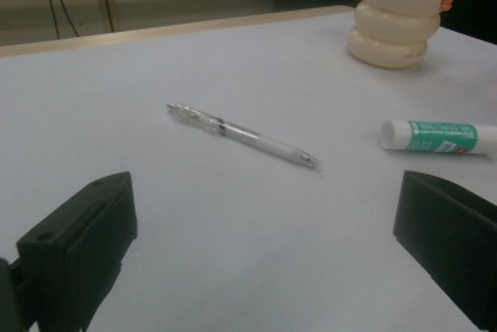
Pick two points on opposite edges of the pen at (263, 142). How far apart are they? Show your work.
Real size ≈ 14.8 cm
Opposite edges: (167, 108), (319, 163)
Size in pixels = √((319 - 167)² + (163 - 108)²) = 162 px
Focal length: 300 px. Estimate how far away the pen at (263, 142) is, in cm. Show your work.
Depth = focal length × real size / size in pixels = 300 × 14.8 / 162 = 27.4 cm
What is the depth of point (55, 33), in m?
1.226
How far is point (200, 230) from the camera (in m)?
0.188
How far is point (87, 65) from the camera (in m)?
0.337
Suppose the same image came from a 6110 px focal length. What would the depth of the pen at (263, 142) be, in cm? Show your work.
Depth = focal length × real size / size in pixels = 6110 × 14.8 / 162 = 558.2 cm
